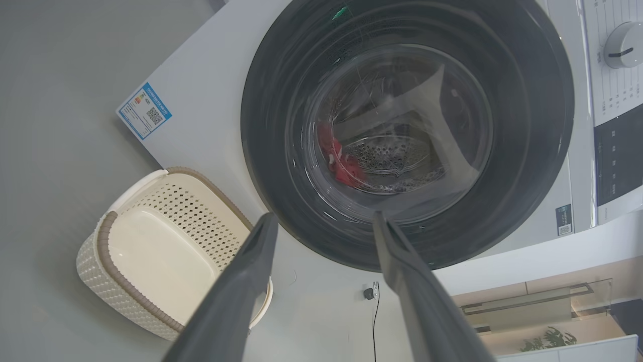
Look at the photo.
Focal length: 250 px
Point (46, 54) is at a depth of 15.9 inches.
The range from the camera to point (46, 58) is 15.9 inches.
The estimated depth of point (48, 306) from the camera is 11.9 inches.
Looking through the camera, point (52, 87) is about 15.6 inches away.
